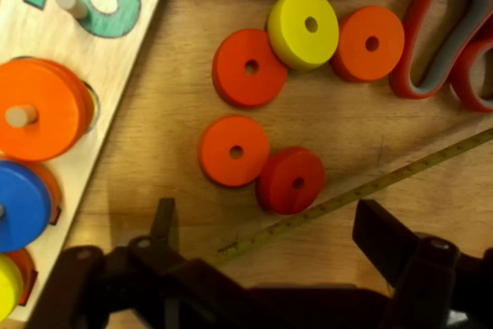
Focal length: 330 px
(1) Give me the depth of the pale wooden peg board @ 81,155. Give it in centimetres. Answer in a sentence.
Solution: From the viewpoint of this photo, the pale wooden peg board @ 81,155 is 14.7 centimetres away.
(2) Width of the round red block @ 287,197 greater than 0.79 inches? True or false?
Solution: True.
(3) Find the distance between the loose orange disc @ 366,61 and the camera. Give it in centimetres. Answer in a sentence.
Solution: Looking through the camera, the loose orange disc @ 366,61 is about 16.8 centimetres away.
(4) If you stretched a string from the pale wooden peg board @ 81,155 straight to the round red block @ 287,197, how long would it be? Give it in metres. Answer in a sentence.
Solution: A straight line from the pale wooden peg board @ 81,155 to the round red block @ 287,197 would be 0.102 metres long.
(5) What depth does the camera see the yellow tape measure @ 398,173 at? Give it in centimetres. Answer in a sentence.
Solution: The distance between the lens and the yellow tape measure @ 398,173 is 18.4 centimetres.
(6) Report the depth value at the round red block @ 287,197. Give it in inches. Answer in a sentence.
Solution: The round red block @ 287,197 is at a depth of 6.7 inches.
